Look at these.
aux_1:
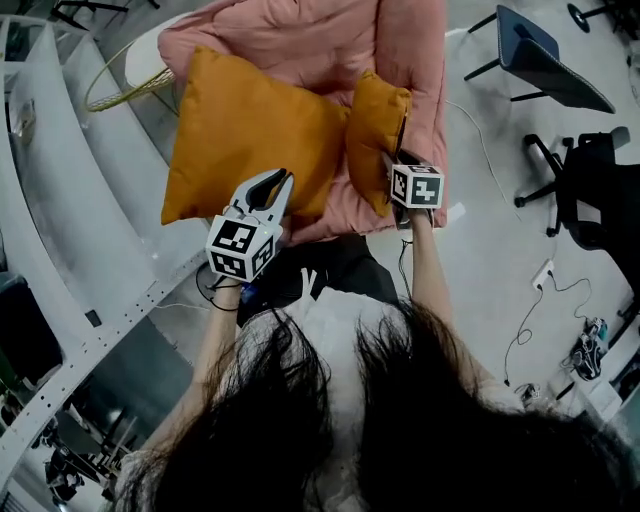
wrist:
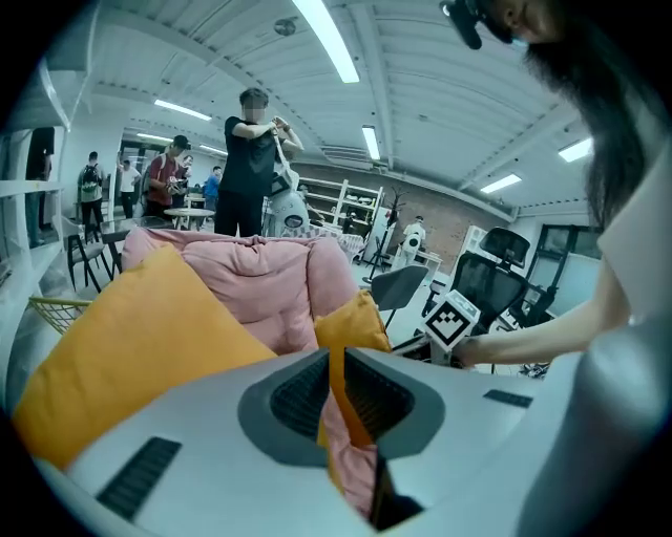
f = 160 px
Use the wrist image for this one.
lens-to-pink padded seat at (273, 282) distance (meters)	0.4
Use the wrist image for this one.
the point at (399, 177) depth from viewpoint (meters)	3.6
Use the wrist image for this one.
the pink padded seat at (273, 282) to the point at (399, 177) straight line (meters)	4.4
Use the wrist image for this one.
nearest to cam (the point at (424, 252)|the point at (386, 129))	point at (386, 129)
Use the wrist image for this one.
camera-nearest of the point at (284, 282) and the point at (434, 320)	point at (434, 320)
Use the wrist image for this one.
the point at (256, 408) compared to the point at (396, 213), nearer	point at (256, 408)
